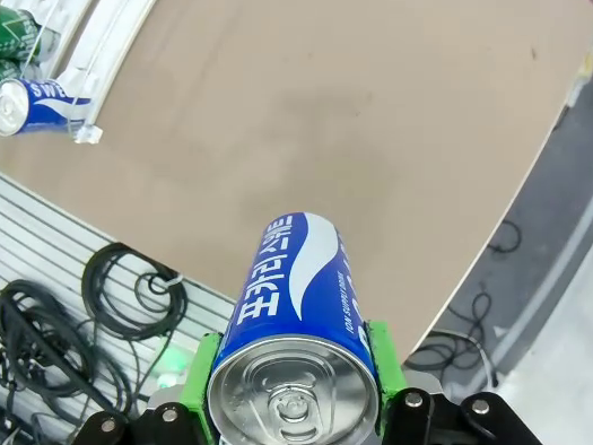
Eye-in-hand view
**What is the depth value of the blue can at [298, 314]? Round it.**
about 13 centimetres

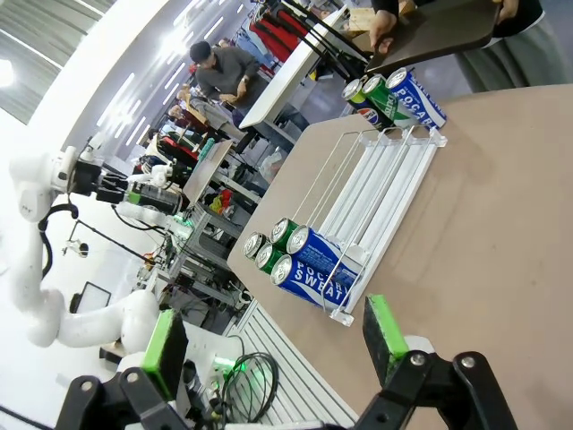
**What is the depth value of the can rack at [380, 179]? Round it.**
about 64 centimetres

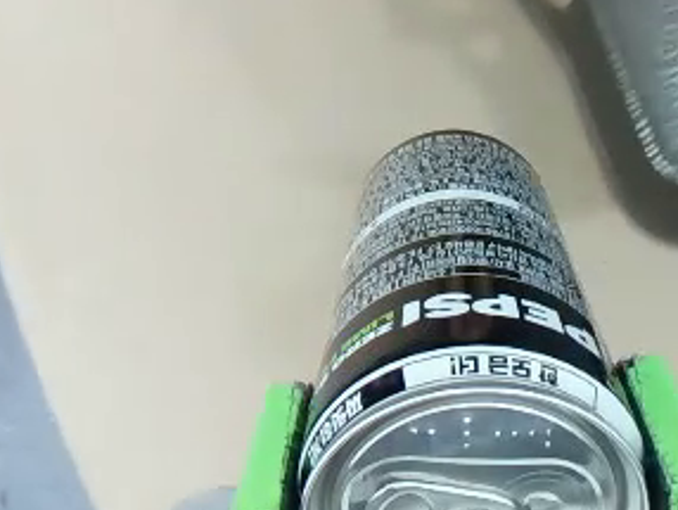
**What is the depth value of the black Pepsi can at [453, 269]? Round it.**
about 15 centimetres

